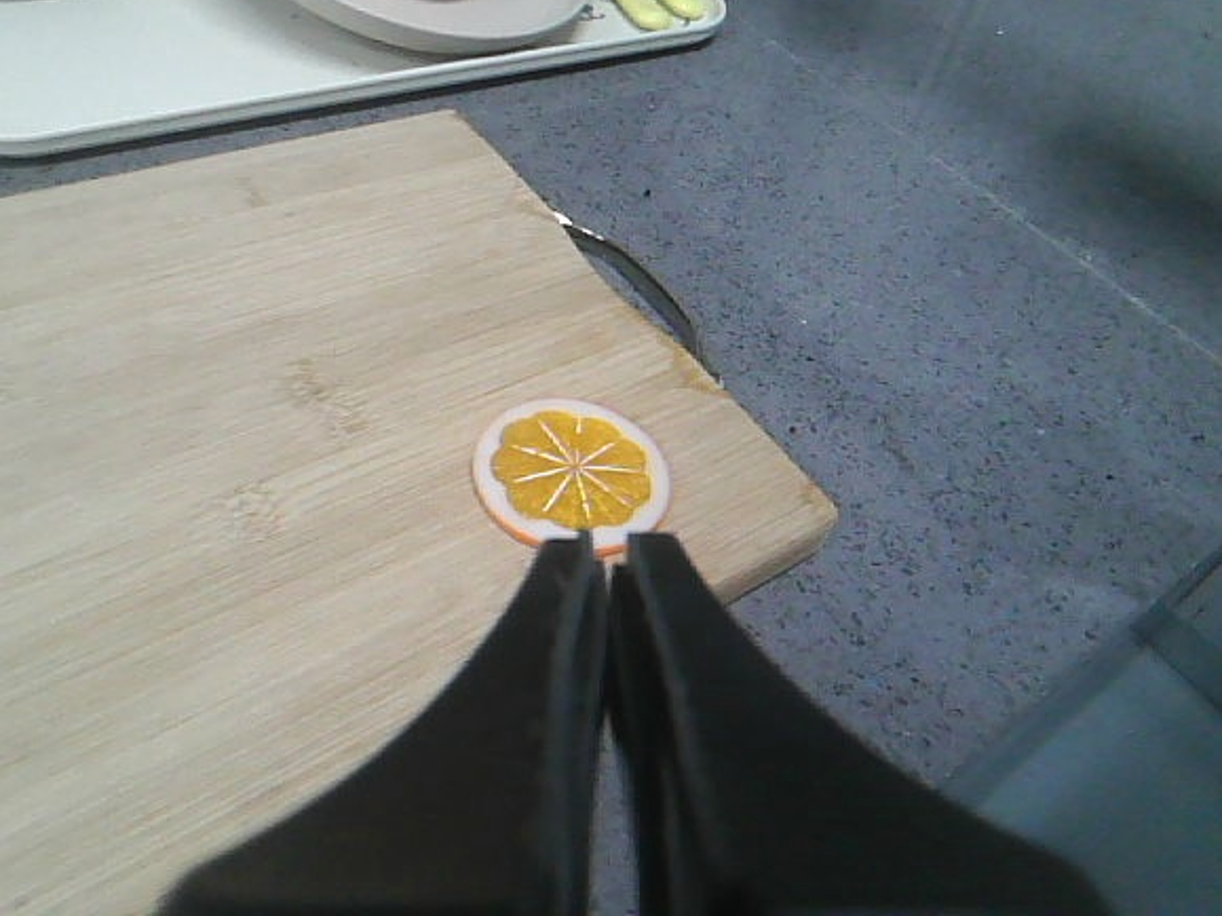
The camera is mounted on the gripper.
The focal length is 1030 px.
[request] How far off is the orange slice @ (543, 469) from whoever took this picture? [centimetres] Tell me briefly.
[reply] Close to 30.4 cm.
